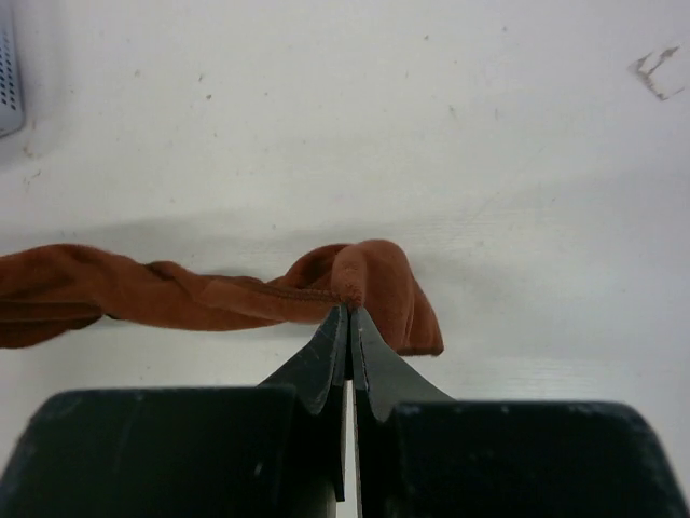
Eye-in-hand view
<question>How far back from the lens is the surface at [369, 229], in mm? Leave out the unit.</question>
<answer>422</answer>
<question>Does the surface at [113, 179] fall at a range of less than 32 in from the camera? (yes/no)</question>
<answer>yes</answer>
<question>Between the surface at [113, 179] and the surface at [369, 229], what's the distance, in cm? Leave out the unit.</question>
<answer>32.0</answer>
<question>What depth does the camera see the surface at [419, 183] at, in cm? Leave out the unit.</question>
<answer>41.4</answer>
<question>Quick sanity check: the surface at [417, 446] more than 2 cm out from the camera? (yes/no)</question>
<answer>yes</answer>
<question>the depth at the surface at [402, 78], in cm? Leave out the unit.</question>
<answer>42.7</answer>
